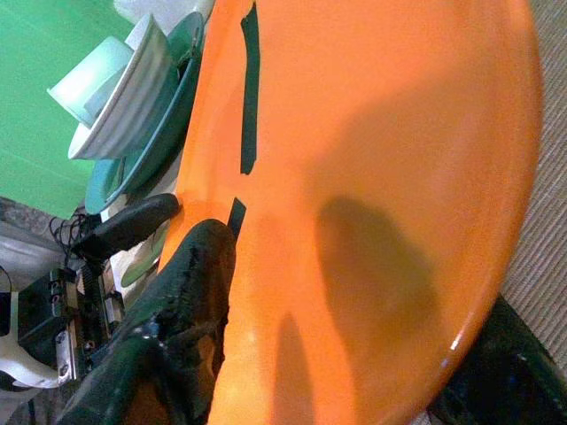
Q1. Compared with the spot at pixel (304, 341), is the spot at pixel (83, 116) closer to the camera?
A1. no

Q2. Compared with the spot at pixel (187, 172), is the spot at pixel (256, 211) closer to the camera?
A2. yes

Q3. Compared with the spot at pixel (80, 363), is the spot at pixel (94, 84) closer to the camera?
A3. no

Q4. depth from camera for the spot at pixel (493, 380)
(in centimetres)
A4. 6.0

